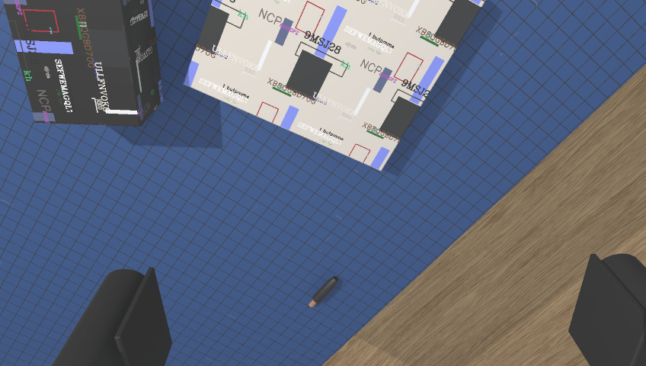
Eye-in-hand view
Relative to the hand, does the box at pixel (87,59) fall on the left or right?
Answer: Confirmed: left.
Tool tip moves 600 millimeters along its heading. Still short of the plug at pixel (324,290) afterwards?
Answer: No
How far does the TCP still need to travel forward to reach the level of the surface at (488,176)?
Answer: Approx. 30.6 centimeters.
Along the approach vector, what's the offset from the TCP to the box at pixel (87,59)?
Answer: 24.3 centimeters ahead.
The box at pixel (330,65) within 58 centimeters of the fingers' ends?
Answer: Yes
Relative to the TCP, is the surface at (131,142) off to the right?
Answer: No
